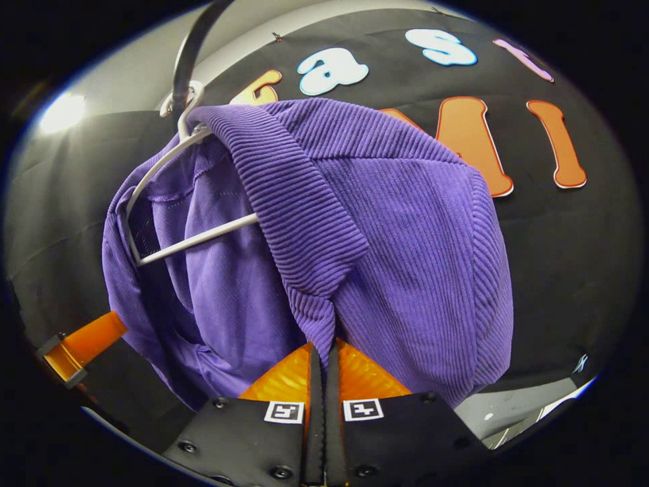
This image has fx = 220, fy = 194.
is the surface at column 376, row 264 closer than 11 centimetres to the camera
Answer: No.
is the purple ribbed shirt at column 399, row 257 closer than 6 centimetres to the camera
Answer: No.
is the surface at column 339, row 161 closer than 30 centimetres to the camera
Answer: Yes.
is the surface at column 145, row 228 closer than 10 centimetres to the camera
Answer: No.
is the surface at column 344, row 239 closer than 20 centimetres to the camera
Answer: Yes.
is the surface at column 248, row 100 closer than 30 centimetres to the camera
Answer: No.
